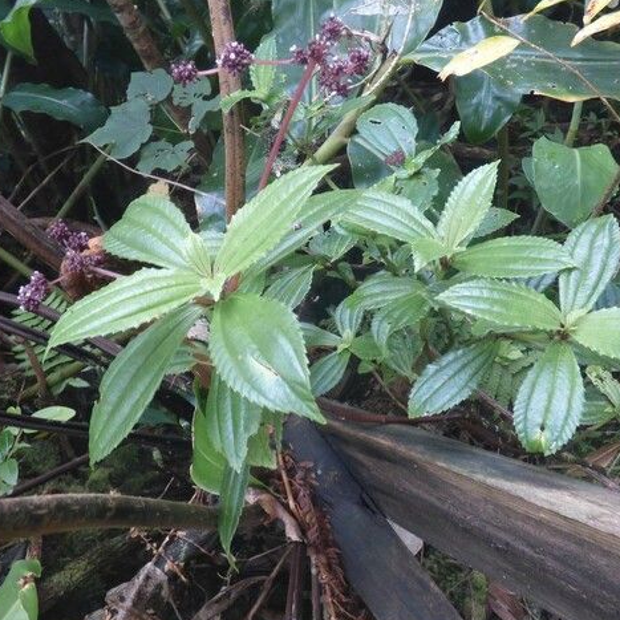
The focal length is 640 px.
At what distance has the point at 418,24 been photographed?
2.99 ft

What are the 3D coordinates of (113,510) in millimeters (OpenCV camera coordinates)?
(-155, 158, 507)

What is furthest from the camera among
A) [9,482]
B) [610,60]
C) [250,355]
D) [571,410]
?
[610,60]

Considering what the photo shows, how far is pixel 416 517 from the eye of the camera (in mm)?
637

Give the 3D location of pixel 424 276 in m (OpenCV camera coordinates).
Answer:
(0.11, -0.03, 0.63)

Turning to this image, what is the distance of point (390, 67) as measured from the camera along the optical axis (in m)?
0.82

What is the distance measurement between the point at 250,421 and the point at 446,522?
217mm

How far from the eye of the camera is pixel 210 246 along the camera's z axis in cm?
57

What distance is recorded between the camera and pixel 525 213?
1381 mm

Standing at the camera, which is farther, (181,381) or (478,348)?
(181,381)

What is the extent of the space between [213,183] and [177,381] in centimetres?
36

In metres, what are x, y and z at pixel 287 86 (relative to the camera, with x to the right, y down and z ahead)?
(-0.04, -0.36, 1.02)

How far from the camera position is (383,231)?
56cm

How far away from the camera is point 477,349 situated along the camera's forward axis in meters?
0.59

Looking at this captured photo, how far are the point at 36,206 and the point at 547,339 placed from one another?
1288mm

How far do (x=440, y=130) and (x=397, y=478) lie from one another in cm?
87

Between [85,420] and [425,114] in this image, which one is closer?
[85,420]

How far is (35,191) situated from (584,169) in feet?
3.50

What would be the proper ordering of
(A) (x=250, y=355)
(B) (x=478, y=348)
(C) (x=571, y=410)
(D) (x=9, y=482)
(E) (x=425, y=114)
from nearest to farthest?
(A) (x=250, y=355), (C) (x=571, y=410), (B) (x=478, y=348), (D) (x=9, y=482), (E) (x=425, y=114)

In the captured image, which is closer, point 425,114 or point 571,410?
point 571,410

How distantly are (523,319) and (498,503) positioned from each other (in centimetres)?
15

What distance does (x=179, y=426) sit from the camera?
3.12 ft

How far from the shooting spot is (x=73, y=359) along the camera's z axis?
939 mm
